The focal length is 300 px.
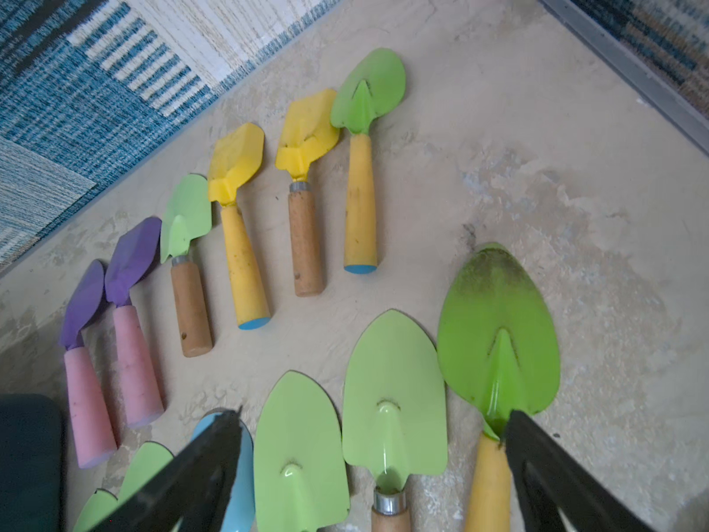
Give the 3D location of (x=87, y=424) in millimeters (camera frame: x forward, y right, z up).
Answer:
(282, -236, -131)

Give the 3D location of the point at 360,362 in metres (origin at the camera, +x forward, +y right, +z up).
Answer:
(0.224, 0.005, -0.067)

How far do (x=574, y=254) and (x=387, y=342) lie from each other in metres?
0.14

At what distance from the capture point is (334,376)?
0.757 ft

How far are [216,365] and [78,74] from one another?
1.083ft

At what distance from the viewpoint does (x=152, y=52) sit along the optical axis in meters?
0.34

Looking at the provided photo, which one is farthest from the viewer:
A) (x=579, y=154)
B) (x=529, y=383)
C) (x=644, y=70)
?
(x=644, y=70)

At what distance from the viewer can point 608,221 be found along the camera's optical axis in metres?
0.18

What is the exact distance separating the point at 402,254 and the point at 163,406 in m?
0.25

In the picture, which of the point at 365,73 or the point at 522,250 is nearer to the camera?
the point at 522,250

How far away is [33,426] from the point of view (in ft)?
0.98

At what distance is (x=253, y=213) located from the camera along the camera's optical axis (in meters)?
0.30

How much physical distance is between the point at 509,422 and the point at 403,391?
0.12 metres

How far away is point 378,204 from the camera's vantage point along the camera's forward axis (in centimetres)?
24.9

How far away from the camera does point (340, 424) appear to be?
22.2cm

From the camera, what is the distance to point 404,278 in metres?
0.23

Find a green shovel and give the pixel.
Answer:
[498, 331]

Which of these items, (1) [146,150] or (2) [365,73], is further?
(1) [146,150]
